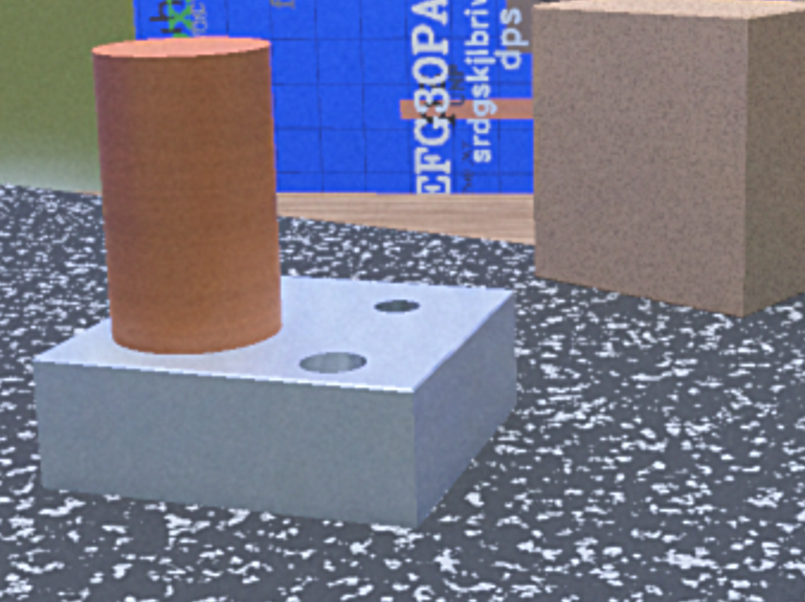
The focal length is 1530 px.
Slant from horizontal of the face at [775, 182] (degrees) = 90
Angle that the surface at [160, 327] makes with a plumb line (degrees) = 0
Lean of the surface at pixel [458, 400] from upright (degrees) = 0
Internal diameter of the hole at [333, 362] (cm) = 1.4
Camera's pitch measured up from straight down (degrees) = 74
